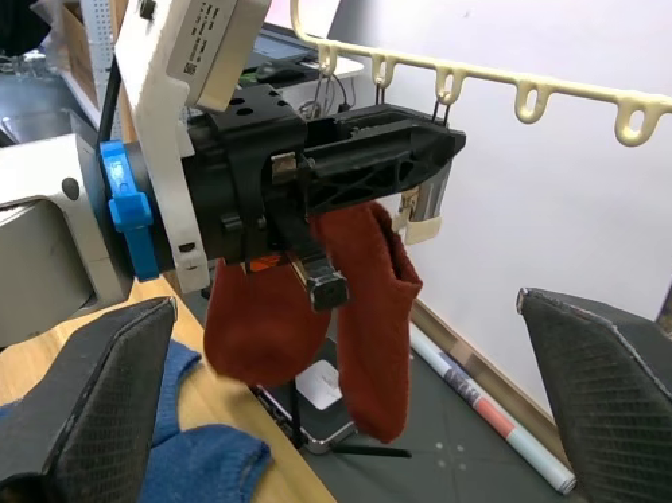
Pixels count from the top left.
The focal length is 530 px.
Q: Find out if the spot at <105, 236> is farther than 35 centimetres from the camera
(yes/no)
A: No
Q: how far between the spot at <105, 236> and the spot at <256, 7>
A: 8.6 centimetres
Q: Looking at this photo, what's the depth of the spot at <80, 271>?
A: 17.0 centimetres
Q: What depth does the camera see the spot at <493, 429> at?
A: 110.8 centimetres
Q: I'd like to know the distance between the spot at <395, 114> and the spot at <80, 393>.
A: 17.8 centimetres
Q: depth from camera for the spot at <659, 383>
A: 6.9 centimetres
Q: Length of the straight line joining the spot at <659, 383> and the spot at <80, 271>?
A: 16.2 centimetres
